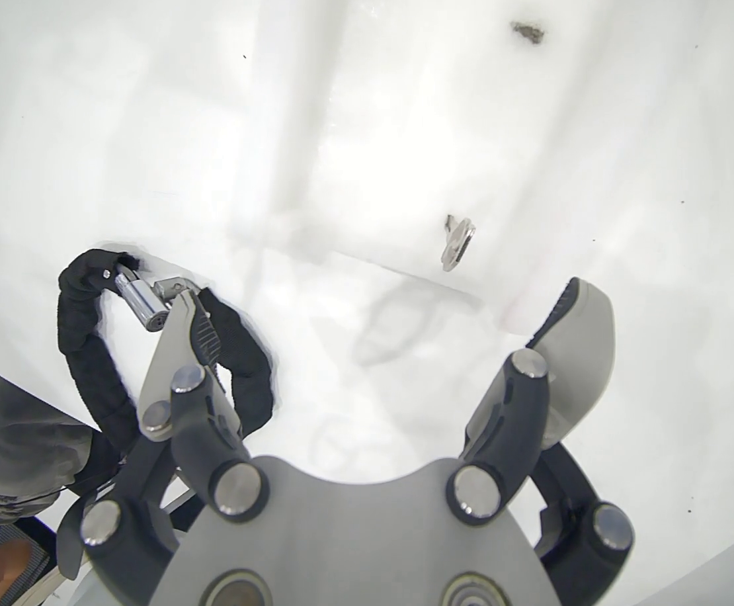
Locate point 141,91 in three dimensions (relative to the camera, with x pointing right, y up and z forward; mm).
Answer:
(-141, 131, 179)

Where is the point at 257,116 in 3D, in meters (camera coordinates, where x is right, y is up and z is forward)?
(-0.066, 0.109, 0.176)

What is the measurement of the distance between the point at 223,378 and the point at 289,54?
0.251m

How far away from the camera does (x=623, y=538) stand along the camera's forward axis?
0.066 meters

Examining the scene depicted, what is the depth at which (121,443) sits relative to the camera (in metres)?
0.304

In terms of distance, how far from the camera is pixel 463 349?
228 millimetres

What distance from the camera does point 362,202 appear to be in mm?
190

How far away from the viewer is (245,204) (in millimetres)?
203

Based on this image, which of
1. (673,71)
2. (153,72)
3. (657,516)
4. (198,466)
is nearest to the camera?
(198,466)

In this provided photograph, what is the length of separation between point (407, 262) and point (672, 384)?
20.5cm

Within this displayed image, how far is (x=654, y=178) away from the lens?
14.7 cm

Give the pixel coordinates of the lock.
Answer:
(86, 353)

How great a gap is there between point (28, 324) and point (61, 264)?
104mm

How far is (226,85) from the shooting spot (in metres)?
0.170

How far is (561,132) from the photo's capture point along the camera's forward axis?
146mm

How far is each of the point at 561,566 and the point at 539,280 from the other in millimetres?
149

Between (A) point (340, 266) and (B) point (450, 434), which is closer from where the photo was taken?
(A) point (340, 266)
